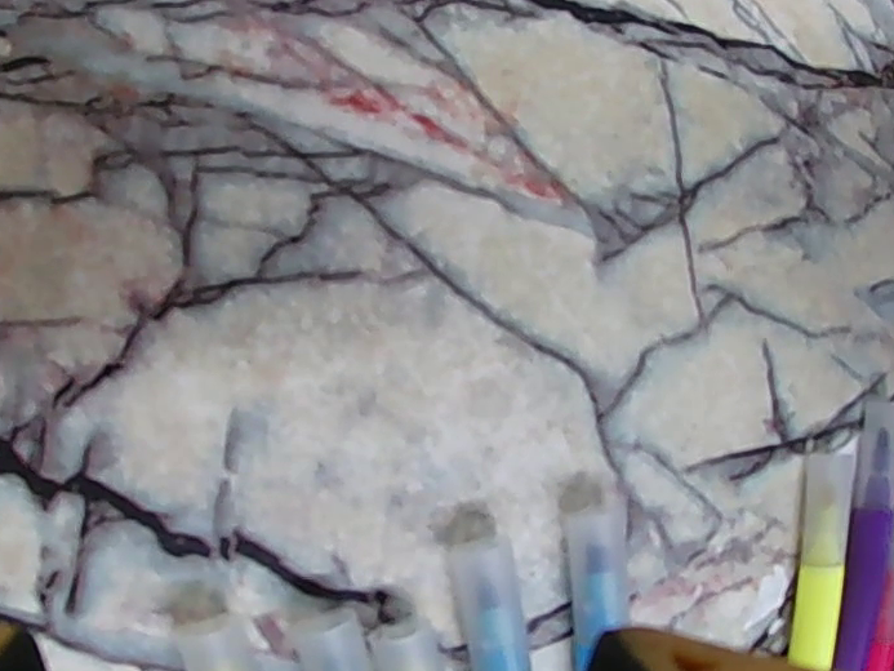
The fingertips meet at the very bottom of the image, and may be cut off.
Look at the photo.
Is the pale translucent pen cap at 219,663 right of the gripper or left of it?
The answer is left.
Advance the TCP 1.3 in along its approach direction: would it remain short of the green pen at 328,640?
yes
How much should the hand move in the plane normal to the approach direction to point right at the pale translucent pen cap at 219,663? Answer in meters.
Move 0.014 m left and 0.077 m down.
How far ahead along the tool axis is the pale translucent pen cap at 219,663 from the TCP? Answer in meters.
About 0.052 m, forward only.
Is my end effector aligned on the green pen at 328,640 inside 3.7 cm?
no
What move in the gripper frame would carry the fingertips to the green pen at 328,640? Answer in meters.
Shift 0.010 m right, 0.078 m down and 0.059 m forward.
